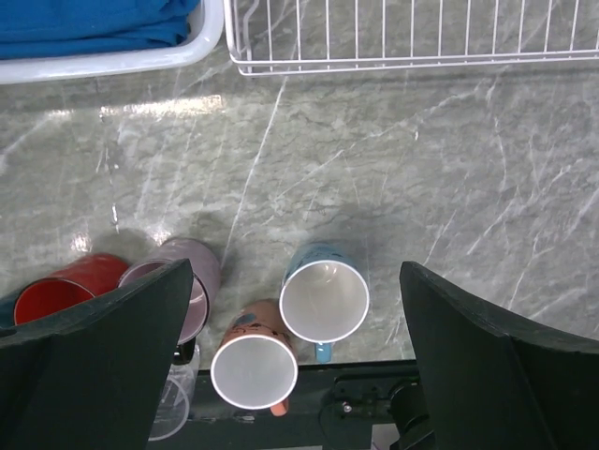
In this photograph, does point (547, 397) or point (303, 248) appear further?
point (303, 248)

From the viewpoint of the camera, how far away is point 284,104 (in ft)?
1.284

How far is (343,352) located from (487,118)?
32.4cm

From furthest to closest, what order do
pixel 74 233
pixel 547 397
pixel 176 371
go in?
pixel 74 233
pixel 176 371
pixel 547 397

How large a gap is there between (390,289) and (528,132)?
0.779 feet

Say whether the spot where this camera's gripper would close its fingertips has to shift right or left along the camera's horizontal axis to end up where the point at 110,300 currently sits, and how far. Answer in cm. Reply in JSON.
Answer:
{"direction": "left", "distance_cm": 4.8}

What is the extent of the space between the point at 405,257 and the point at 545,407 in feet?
1.272

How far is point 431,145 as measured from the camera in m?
0.410

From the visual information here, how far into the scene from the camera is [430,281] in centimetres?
11.6

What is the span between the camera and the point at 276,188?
1.351 ft

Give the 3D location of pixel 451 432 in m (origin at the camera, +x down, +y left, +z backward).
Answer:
(0.056, -0.039, -0.097)

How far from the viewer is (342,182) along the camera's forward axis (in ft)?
1.357

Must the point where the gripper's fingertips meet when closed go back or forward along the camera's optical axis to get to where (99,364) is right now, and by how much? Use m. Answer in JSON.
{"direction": "back", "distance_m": 0.063}

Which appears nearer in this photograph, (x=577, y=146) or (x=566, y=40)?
(x=566, y=40)

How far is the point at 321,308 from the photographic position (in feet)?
1.254

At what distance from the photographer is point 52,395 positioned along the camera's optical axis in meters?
0.071

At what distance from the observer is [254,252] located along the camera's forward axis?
1.402 feet

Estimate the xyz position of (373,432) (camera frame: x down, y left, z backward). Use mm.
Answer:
(281, -90, -491)

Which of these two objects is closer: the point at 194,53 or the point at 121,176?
the point at 194,53

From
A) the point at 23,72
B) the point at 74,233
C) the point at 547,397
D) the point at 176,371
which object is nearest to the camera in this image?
the point at 547,397

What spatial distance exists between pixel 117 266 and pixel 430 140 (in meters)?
0.373

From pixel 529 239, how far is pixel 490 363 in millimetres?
433

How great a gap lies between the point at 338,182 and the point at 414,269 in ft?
0.944

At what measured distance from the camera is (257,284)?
437 millimetres

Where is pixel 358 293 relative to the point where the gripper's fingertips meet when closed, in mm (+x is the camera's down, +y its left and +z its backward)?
(50, -56, -206)

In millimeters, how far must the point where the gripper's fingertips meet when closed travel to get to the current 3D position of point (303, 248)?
248

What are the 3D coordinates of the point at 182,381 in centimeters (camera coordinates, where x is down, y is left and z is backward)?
(16.5, 13.0, -38.4)
